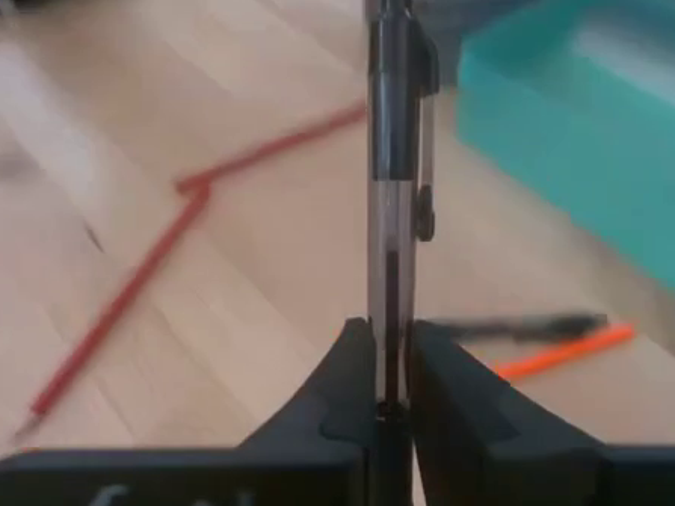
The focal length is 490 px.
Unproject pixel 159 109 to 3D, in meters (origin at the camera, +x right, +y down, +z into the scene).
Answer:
(-0.133, -0.107, 0.371)

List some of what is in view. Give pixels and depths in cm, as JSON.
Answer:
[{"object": "black pen", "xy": [388, 168], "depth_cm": 9.6}]

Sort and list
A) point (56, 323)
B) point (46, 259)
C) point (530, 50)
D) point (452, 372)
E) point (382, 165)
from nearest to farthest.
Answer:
point (452, 372)
point (382, 165)
point (56, 323)
point (46, 259)
point (530, 50)

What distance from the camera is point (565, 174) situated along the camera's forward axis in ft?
0.995

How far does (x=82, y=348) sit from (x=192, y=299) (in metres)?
0.061

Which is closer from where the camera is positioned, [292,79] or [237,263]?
[237,263]

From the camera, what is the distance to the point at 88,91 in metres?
0.382

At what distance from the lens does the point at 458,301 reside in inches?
11.17

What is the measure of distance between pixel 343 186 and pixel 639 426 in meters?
0.220

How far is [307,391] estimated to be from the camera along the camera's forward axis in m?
0.068

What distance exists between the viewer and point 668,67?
386 mm

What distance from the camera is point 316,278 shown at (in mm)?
291

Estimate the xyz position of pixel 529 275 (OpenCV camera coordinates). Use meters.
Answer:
(0.117, 0.014, 0.294)

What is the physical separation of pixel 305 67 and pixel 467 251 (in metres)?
0.210

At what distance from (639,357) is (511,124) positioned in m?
0.159

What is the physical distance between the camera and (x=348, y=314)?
0.278m

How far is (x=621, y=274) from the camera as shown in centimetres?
29.6

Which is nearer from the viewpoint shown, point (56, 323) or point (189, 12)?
point (56, 323)
